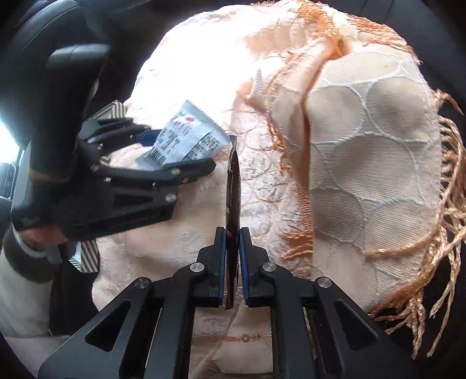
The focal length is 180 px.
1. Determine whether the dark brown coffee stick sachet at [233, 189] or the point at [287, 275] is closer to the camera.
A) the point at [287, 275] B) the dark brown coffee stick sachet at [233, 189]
A
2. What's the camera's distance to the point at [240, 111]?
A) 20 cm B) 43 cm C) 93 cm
A
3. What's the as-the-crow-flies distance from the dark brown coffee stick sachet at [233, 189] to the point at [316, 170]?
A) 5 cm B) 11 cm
A
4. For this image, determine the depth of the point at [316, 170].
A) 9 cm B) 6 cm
A
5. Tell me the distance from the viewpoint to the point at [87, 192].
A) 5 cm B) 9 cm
B
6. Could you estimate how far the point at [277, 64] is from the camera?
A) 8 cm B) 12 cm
B
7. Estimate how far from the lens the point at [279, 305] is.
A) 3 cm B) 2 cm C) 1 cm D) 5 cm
D
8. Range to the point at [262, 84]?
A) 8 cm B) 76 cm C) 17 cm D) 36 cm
C
